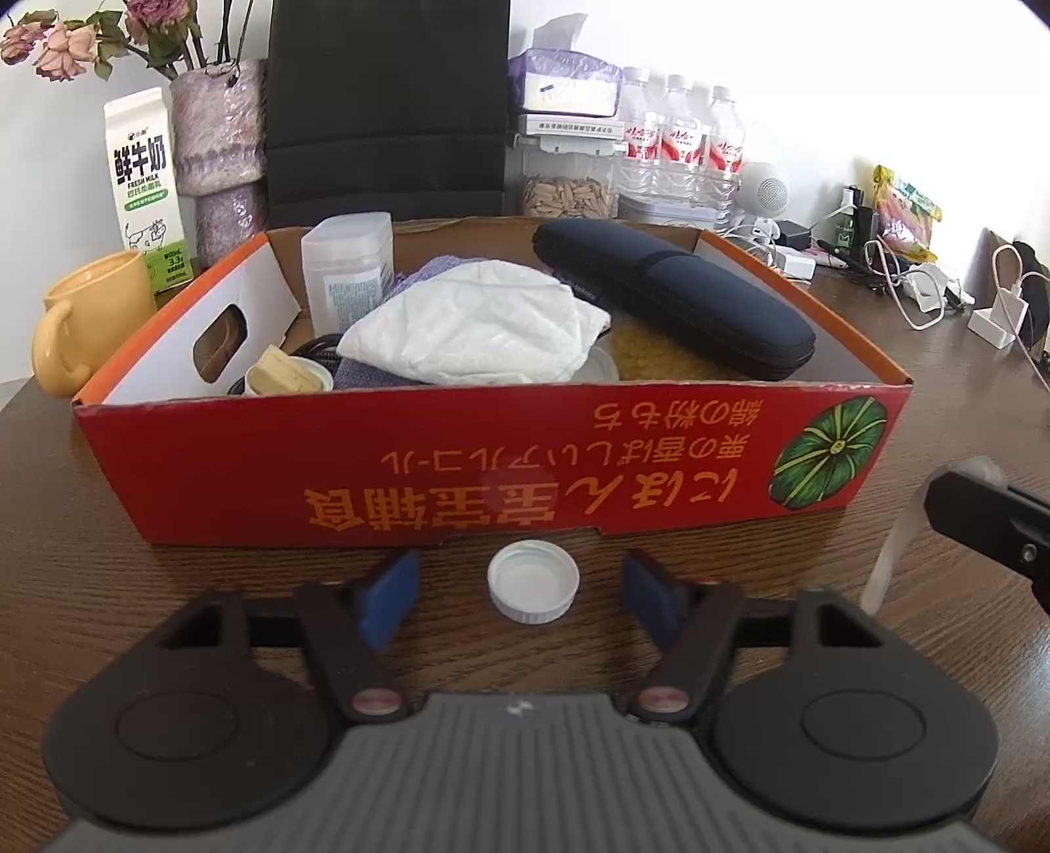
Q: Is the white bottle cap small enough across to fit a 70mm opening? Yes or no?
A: Yes
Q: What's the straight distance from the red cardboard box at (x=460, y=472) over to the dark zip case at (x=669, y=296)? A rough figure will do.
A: ~108mm
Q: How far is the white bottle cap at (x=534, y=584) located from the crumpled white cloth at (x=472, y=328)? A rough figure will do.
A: ~98mm
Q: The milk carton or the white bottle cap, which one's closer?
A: The white bottle cap
